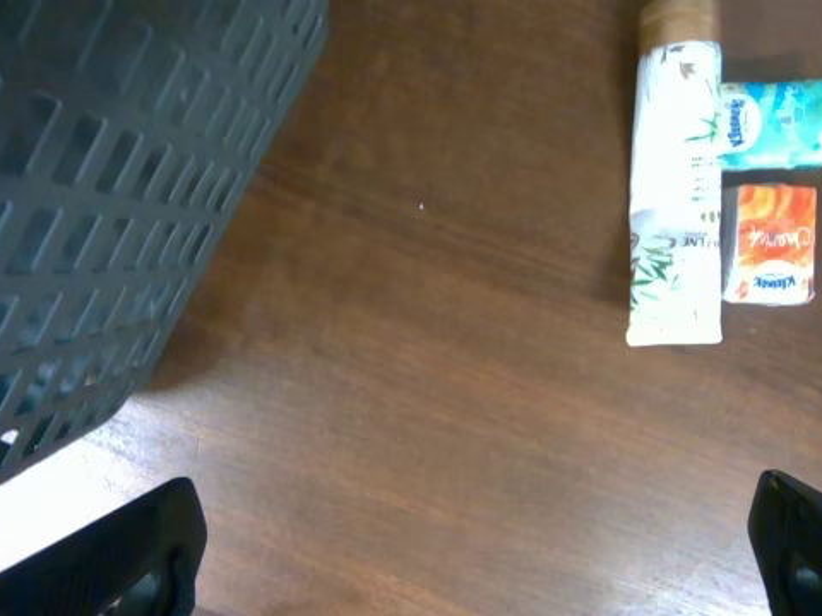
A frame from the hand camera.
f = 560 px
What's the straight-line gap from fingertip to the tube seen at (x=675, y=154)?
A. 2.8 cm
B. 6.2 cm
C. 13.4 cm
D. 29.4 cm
D. 29.4 cm
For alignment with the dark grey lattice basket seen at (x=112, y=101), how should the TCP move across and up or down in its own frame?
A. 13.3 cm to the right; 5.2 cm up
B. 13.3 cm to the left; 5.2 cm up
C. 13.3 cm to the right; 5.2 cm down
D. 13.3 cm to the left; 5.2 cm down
B. 13.3 cm to the left; 5.2 cm up
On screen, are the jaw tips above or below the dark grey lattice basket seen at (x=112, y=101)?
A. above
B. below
B. below
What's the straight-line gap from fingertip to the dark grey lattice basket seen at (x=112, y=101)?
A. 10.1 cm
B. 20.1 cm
B. 20.1 cm
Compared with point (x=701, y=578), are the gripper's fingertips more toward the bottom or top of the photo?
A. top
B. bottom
A. top
